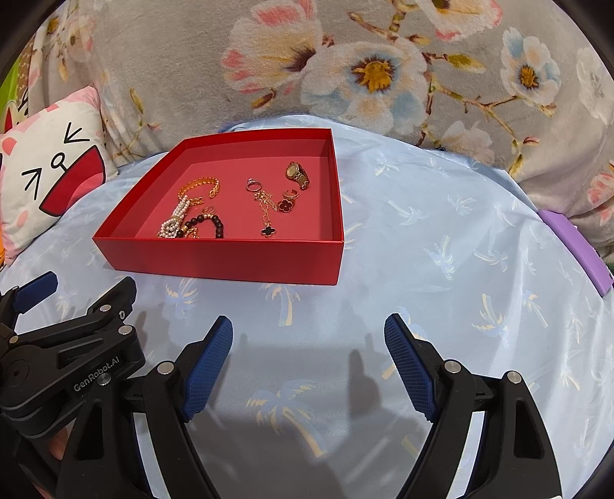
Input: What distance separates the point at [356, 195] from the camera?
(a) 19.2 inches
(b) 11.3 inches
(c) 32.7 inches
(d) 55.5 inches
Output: (b) 11.3 inches
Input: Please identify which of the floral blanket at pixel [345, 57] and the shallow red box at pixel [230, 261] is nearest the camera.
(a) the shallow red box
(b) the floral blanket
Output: (a) the shallow red box
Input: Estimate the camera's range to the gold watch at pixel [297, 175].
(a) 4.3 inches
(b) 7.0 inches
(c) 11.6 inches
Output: (c) 11.6 inches
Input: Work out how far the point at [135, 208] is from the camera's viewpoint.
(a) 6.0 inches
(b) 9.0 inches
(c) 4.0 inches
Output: (b) 9.0 inches
